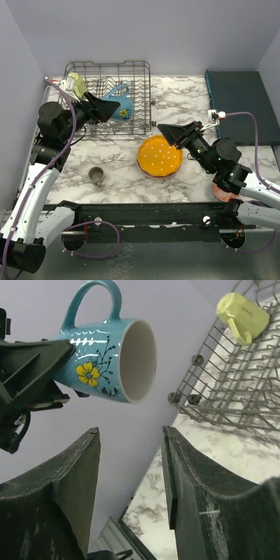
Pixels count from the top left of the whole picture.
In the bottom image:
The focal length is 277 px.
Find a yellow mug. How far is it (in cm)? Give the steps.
Location: (242, 316)
Opposite edges: (222, 297), (260, 335)
Span in the image = √((260 - 222)² + (335 - 297)²) = 54 px
Real span ≈ 13.2 cm
Depth = focal length · real span / span in the image = 277 · 13.2 / 54 = 67.7 cm
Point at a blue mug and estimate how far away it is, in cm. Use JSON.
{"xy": [106, 362], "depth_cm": 24.0}
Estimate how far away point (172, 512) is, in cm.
11.7
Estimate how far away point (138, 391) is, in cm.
28.3
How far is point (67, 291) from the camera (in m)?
0.724
